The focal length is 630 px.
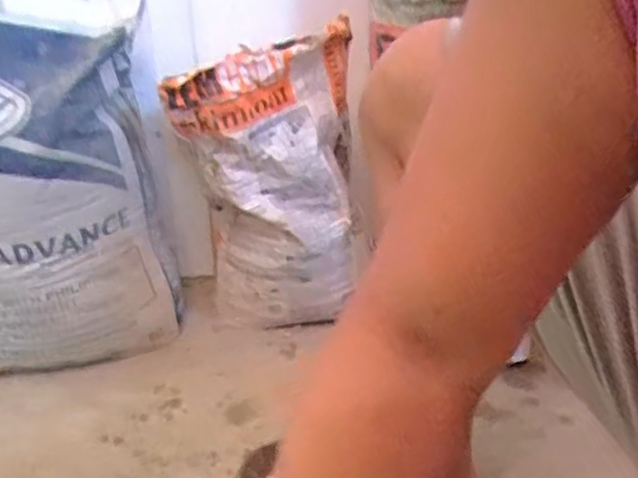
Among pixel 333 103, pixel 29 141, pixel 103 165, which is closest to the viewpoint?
pixel 29 141

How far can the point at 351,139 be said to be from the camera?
94.2 centimetres

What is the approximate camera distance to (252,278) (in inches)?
36.49

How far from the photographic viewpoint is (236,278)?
94.4 centimetres

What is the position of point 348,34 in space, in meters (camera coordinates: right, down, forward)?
(0.039, -0.272, 0.852)

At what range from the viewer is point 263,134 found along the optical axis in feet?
2.685

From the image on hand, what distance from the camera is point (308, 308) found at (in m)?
0.955

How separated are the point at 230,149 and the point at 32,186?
0.240 m

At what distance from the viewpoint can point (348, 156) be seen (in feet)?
3.133

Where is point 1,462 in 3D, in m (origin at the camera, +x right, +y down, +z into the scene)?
(-0.393, 0.276, 0.768)

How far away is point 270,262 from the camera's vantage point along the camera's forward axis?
89.8 cm

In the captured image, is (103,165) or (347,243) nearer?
(103,165)

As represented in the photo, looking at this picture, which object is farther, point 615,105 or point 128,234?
point 128,234

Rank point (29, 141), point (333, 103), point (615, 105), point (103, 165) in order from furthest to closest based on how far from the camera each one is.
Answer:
point (333, 103), point (103, 165), point (29, 141), point (615, 105)

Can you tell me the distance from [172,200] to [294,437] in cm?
72.2

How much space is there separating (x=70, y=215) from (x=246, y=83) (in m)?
0.272

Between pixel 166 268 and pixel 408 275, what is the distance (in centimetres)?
66.1

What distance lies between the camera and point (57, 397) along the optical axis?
0.856 meters

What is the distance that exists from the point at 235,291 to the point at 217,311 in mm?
67

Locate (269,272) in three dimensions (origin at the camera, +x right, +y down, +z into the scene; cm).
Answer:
(-7.2, 4.7, 90.8)

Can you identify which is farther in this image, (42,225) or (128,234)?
(128,234)

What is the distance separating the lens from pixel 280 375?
0.906 metres

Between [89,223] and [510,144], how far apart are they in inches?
25.00
